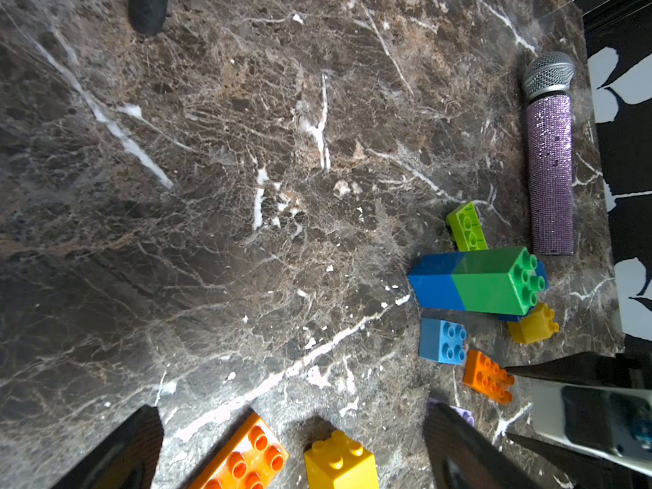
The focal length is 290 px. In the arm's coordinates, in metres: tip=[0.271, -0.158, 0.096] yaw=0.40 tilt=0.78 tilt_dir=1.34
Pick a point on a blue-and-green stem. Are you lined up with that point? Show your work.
Blue-and-green stem: pixel (478, 280)
Going straight down, the gripper lands at: (215, 364)
Gap right in the picture ~ 0.167 m
Gap up in the picture ~ 0.045 m
Picture right, in the arm's axes = (cos(yaw), sin(yaw)) = (cos(0.40), sin(0.40)) = (0.921, 0.389)
Picture up, in the arm's axes = (-sin(yaw), cos(yaw)) = (-0.389, 0.921)
Move = gap right * picture right + gap up * picture up = 0.167 * (0.921, 0.389) + 0.045 * (-0.389, 0.921) = (0.136, 0.106) m
Target = tip + move = (0.271, -0.158) + (0.136, 0.106) = (0.407, -0.052) m
Length of the move = sqrt(0.136**2 + 0.106**2) = 0.172 m
Lined up (within 0.02 m)? 0.172 >= 0.02, so no
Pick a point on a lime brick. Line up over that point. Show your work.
Lime brick: pixel (466, 226)
Going straight down, the gripper lands at: (215, 364)
Gap right in the picture ~ 0.242 m
Gap up in the picture ~ 0.097 m
Picture right, in the arm's axes = (cos(yaw), sin(yaw)) = (cos(0.40), sin(0.40)) = (0.921, 0.389)
Picture up, in the arm's axes = (-sin(yaw), cos(yaw)) = (-0.389, 0.921)
Move = gap right * picture right + gap up * picture up = 0.242 * (0.921, 0.389) + 0.097 * (-0.389, 0.921) = (0.185, 0.183) m
Target = tip + move = (0.271, -0.158) + (0.185, 0.183) = (0.456, 0.025) m
Length of the move = sqrt(0.185**2 + 0.183**2) = 0.260 m
Lined up already (within 0.02 m)? 0.260 >= 0.02, so no
